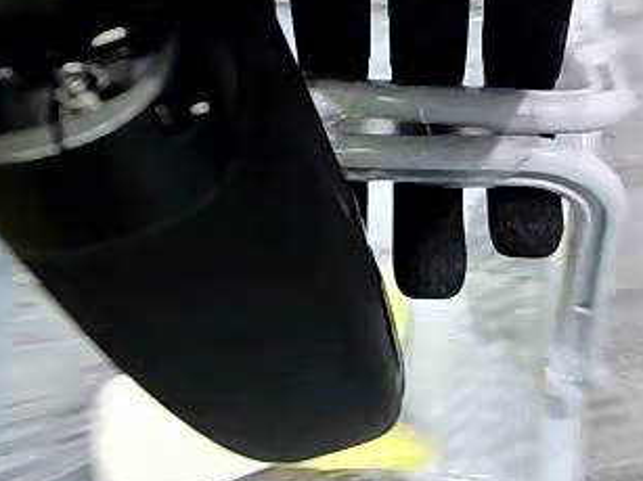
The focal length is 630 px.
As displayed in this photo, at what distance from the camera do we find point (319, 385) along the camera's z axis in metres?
0.078

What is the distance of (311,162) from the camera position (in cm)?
6.2

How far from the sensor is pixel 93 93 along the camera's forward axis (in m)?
0.052

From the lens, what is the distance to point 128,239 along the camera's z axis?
0.181ft

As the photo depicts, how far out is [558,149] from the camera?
0.095 metres

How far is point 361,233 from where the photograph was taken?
72mm

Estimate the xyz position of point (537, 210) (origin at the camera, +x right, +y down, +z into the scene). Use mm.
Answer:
(41, -6, 118)

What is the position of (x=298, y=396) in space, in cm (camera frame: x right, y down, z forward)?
(-0.3, 1.8, 7.8)

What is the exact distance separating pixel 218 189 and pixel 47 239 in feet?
0.048

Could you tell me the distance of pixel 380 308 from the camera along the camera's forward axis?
0.253 feet

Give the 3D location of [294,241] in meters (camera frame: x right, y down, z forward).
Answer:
(-0.003, 0.000, 0.062)

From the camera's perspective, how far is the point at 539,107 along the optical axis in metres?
0.091

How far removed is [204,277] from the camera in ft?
0.198

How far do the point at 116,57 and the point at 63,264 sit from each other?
18mm

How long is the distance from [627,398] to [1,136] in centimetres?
65.5

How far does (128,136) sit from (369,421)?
0.181ft
